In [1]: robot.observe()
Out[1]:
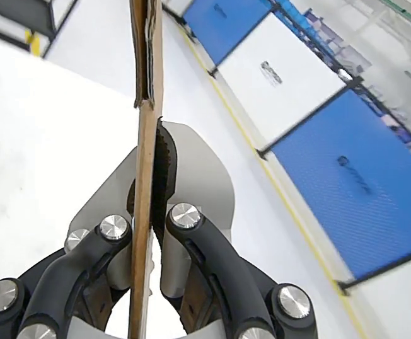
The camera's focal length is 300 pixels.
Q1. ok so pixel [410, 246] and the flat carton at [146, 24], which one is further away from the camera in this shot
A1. pixel [410, 246]

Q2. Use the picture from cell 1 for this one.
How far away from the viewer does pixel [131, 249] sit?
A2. 0.09 m

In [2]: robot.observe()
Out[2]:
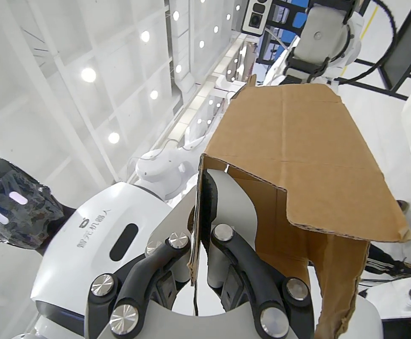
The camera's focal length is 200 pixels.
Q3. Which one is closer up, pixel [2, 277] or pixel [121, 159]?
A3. pixel [2, 277]

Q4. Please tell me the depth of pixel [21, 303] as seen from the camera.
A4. 3.21 m

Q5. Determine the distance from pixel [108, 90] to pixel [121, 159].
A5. 1.43 m

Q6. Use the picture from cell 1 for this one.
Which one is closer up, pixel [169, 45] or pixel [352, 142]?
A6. pixel [352, 142]

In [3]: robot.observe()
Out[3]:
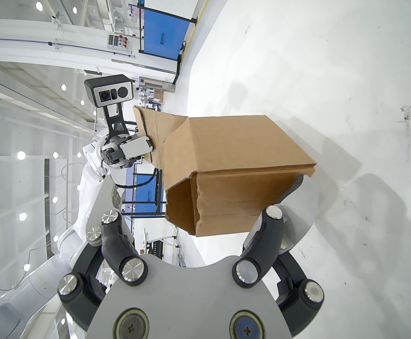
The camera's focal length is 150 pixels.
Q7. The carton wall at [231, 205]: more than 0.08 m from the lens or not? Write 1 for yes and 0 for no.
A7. 1

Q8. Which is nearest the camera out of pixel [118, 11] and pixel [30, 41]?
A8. pixel [30, 41]

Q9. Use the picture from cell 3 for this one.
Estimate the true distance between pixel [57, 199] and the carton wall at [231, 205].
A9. 5.68 m

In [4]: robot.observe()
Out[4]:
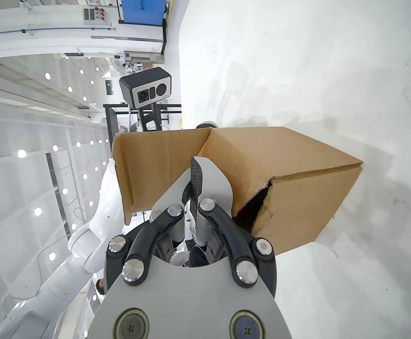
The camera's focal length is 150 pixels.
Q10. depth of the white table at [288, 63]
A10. 0.14 m

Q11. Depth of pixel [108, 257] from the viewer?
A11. 0.07 m

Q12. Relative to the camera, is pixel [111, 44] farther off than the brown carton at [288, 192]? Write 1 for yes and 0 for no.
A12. 1

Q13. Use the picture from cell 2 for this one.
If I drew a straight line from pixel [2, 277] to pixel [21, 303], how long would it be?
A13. 0.75 m

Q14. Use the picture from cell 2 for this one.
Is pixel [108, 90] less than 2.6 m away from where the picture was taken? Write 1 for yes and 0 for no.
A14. 0

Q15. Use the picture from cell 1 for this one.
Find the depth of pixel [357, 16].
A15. 4.67 m

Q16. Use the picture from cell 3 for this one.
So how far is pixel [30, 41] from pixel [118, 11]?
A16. 2.11 m

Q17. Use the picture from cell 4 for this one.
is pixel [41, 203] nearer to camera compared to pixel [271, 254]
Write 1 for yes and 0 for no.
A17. 0

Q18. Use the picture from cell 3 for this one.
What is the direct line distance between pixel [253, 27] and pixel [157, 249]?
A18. 2.85 m

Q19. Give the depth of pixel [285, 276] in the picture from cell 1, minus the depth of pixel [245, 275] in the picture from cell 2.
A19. 2.06 m

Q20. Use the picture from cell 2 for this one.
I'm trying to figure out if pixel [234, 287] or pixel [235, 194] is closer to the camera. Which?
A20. pixel [234, 287]

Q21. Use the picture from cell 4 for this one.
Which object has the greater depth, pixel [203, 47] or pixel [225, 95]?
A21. pixel [203, 47]

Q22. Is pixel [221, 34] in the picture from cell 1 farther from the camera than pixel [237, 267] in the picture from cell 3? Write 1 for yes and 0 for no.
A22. 1

